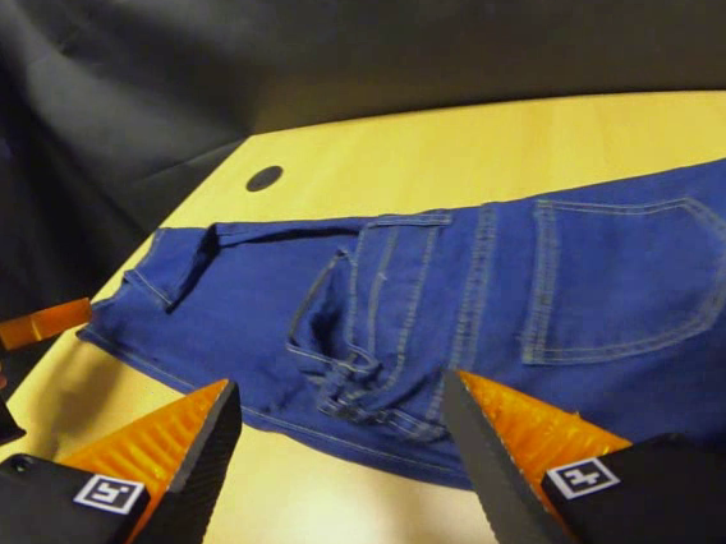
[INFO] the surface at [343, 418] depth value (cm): 26
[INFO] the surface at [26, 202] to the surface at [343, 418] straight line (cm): 80
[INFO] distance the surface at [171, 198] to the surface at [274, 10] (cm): 49
